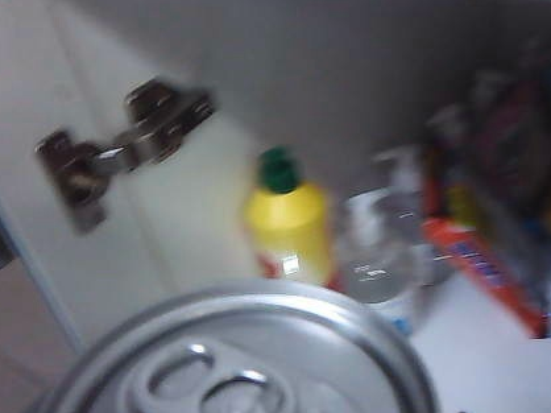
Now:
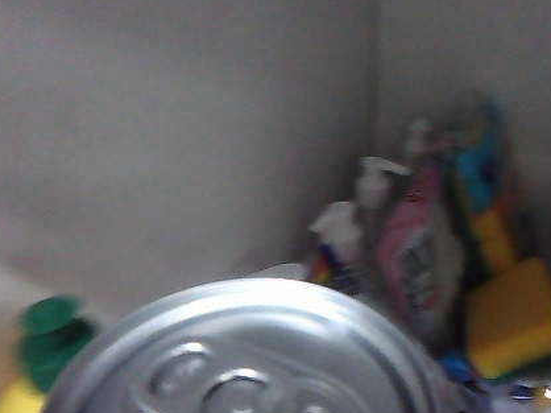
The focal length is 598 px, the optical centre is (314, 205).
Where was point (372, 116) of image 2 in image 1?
[497, 38]
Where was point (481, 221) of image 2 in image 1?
out of view
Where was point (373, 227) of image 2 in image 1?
[478, 123]
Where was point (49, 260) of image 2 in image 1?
[270, 134]
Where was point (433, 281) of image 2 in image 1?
[523, 164]
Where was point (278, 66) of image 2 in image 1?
[411, 8]
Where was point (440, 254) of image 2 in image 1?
[532, 145]
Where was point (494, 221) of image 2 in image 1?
out of view
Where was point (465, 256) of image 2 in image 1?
out of view
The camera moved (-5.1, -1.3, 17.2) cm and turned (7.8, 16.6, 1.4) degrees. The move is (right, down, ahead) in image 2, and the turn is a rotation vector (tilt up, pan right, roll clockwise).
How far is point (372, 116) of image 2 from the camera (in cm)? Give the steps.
Same point in image 1: (497, 38)
Lens distortion: small
Without the rotation = (497, 38) rotated by (-7.8, -16.6, -1.4) degrees = (313, 127)
Shift in x = 313 - 372 = -59 px
Pixels from centre = 313 - 314 = -1 px
Depth = (focal length · move right - pixels from centre · move ahead) / shift = (598 · (-5.1) - (-1) · 17.2) / (-59) = (-3049.8 - (-17.2)) / (-59) = -3032.6 / (-59) = 51.4 cm
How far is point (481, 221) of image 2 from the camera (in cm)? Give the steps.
Same point in image 1: out of view, so can't triangulate
Estimated depth ≈ 40.9 cm
